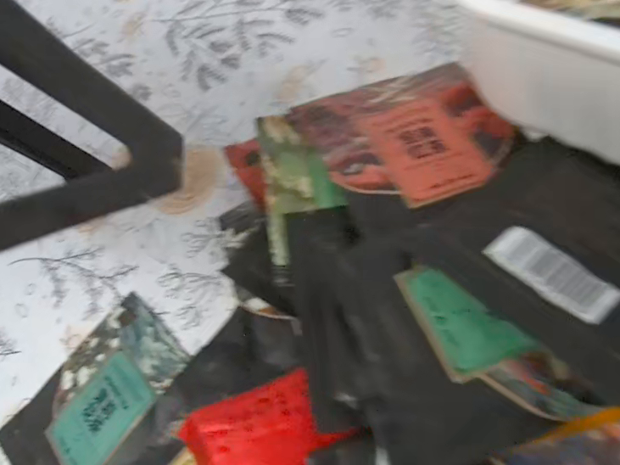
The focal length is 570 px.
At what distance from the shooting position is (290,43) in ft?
1.03

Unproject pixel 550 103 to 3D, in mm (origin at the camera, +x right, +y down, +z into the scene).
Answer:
(79, -39, 209)

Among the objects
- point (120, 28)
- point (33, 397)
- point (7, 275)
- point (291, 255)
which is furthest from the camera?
point (120, 28)

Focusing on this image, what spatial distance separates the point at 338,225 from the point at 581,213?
7.9cm

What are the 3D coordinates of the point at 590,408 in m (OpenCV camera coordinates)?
(0.079, 0.048, 0.169)

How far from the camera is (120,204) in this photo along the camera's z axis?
145mm

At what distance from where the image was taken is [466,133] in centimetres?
23.5

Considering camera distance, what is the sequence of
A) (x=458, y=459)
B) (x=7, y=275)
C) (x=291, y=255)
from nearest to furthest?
(x=458, y=459)
(x=291, y=255)
(x=7, y=275)

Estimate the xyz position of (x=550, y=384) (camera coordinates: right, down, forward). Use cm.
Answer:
(6.8, 4.2, 17.0)

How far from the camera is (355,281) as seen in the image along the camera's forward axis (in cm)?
19.1

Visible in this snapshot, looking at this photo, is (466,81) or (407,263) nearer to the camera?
(407,263)

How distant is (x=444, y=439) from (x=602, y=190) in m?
0.10

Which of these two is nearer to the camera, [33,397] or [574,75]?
[574,75]

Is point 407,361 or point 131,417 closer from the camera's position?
point 407,361

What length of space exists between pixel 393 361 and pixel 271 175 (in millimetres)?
89

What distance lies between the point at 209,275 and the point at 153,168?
108 millimetres

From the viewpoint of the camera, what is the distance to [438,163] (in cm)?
22.3

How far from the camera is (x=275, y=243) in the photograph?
0.21 m

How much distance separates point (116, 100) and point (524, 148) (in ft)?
0.51

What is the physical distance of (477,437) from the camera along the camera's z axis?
0.532 ft

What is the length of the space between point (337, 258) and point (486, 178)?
64mm

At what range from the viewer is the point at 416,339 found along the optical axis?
0.18 metres

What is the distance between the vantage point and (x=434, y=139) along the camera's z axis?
232 mm
